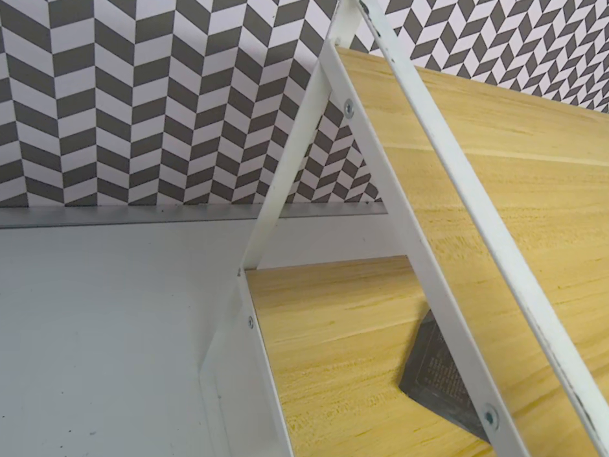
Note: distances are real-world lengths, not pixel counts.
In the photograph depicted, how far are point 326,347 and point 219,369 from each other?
171mm

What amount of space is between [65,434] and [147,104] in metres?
0.254

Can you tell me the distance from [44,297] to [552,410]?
43.3cm

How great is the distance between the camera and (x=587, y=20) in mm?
497

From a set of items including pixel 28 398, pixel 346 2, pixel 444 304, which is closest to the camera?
pixel 444 304

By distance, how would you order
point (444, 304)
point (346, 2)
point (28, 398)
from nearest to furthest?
point (444, 304)
point (346, 2)
point (28, 398)

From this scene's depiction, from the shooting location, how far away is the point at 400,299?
340 mm

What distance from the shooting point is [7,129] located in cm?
43.7

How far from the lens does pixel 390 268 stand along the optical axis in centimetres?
35.7

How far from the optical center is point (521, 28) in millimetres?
482

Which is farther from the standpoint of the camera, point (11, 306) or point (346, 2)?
point (11, 306)

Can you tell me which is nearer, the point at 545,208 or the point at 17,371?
the point at 545,208

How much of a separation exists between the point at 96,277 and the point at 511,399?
0.424 m

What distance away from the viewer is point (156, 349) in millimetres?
443

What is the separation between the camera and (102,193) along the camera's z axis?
1.669 feet

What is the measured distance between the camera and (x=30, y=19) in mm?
373

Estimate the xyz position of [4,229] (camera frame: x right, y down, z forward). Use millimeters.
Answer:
(-250, 0, 485)

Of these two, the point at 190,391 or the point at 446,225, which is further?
the point at 190,391

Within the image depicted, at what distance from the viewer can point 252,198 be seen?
1.896 feet

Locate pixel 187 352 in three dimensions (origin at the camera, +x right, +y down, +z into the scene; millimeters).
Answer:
(-97, 105, 447)

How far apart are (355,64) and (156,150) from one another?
334 millimetres

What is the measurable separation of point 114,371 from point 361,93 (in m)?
0.338

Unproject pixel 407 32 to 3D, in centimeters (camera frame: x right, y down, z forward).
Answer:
(11.1, -19.6, 45.0)
